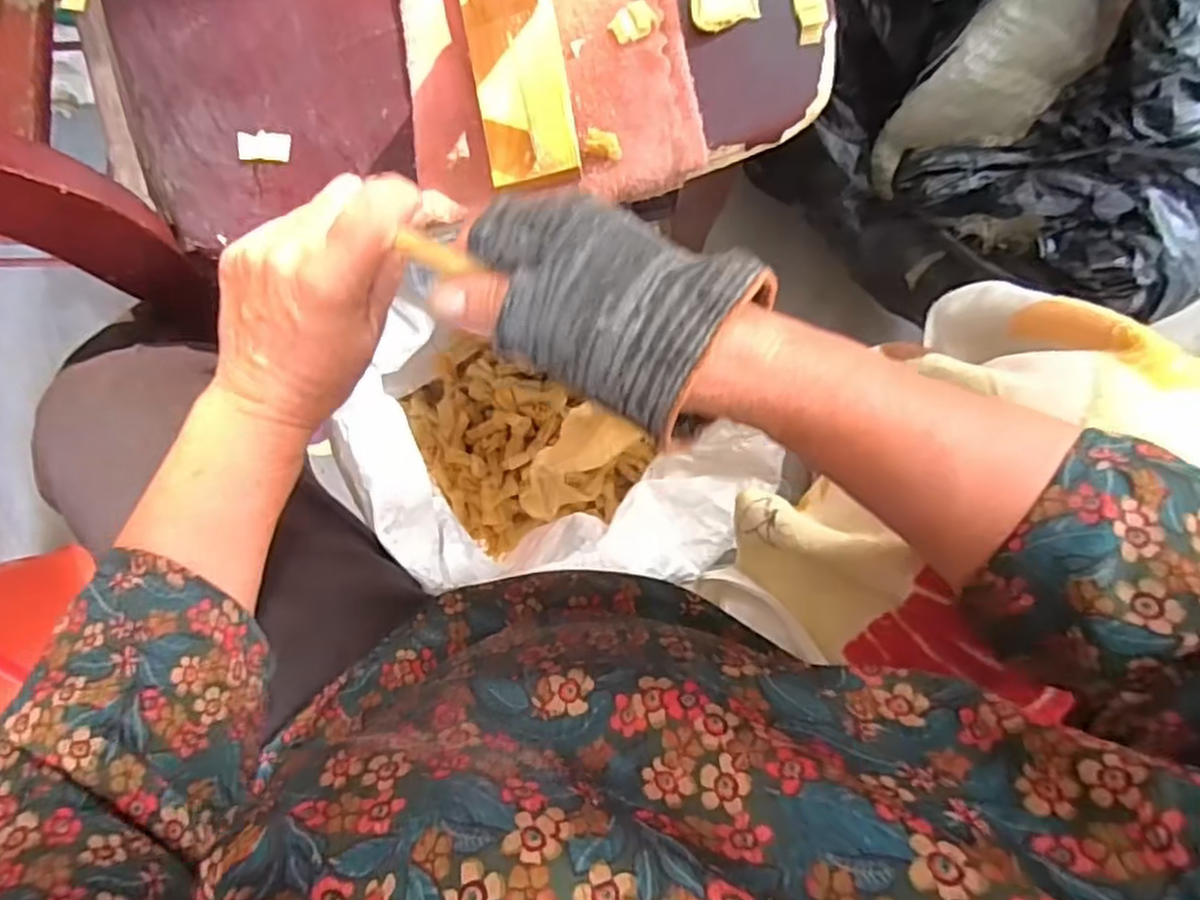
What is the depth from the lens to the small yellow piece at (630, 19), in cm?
37.5
